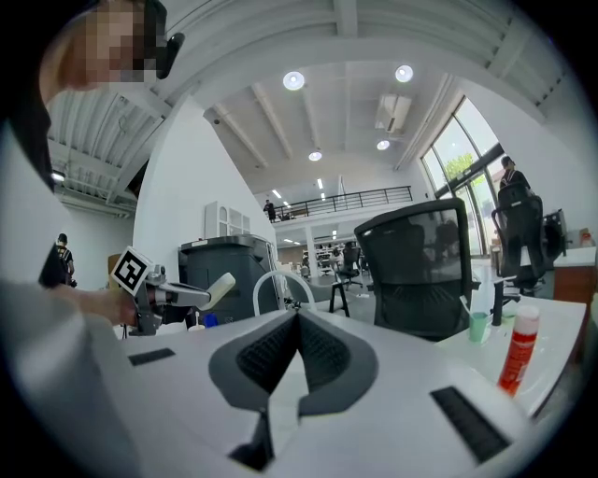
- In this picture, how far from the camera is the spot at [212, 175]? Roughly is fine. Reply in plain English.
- It's about 7ft away.
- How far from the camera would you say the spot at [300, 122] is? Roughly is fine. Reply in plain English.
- About 15ft from the camera.
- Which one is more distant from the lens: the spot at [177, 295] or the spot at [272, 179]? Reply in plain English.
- I'd go with the spot at [272, 179].
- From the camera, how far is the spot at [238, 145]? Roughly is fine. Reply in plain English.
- About 17ft from the camera.
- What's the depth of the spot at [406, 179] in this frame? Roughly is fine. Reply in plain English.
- The depth is 18ft.
